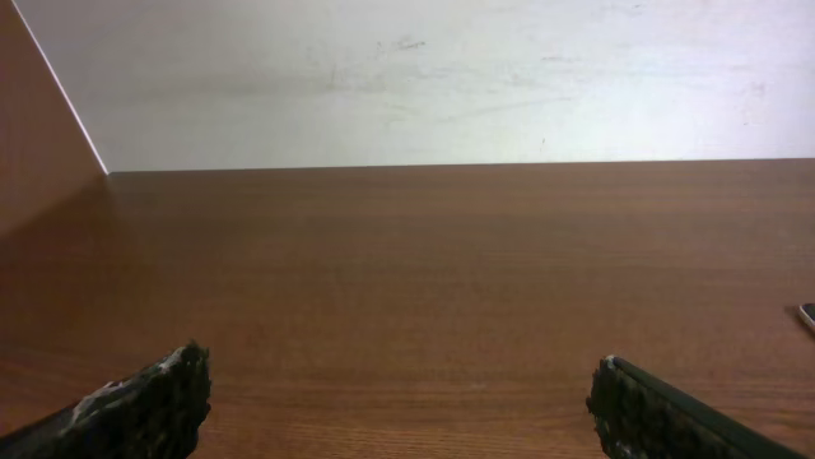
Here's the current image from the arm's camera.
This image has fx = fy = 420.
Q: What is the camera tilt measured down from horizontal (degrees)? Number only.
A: 32
